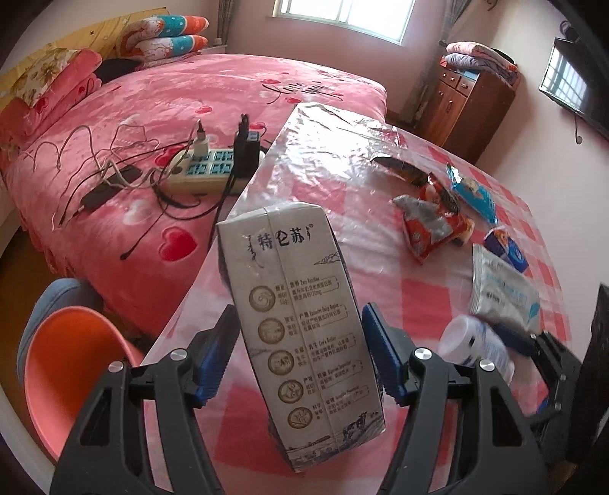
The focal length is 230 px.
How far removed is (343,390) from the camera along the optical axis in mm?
88

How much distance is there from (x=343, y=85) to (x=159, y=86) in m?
0.849

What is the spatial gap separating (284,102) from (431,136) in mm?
1497

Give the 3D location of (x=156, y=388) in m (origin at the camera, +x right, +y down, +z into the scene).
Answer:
(-0.044, 0.043, 0.052)

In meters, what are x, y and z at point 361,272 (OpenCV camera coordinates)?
(0.050, 0.020, 0.186)

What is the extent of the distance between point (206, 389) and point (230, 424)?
0.072 metres

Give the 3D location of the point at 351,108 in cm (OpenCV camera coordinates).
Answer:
(16.6, -45.9, 65.5)

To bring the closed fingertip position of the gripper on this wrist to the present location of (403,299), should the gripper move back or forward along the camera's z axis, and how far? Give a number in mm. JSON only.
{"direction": "forward", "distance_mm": 47}

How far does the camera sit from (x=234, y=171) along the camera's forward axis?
12.95 inches

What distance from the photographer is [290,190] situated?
0.757ft

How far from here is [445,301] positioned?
18.2cm

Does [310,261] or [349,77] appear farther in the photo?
[349,77]

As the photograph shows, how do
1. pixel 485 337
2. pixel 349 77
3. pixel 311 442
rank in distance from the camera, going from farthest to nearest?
pixel 349 77 → pixel 485 337 → pixel 311 442

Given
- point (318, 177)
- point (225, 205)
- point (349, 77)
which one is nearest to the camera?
point (318, 177)

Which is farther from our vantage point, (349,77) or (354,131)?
(349,77)

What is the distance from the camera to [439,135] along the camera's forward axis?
4.471 feet

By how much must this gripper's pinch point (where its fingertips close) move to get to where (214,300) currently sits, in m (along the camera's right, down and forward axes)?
(-0.059, 0.001, 0.021)

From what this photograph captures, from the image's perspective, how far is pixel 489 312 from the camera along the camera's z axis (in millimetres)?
164

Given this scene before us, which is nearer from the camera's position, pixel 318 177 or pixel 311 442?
pixel 311 442

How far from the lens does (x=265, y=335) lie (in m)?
0.087

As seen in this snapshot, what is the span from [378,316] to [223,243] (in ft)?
0.238

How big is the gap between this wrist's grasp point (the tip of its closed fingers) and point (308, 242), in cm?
4.7

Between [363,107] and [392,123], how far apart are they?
1655 millimetres

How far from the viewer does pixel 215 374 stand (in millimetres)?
73

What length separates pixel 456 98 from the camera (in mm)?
1131

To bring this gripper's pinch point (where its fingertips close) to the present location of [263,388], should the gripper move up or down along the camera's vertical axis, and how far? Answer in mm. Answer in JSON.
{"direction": "down", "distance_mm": 20}

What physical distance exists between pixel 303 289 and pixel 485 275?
8.41 inches
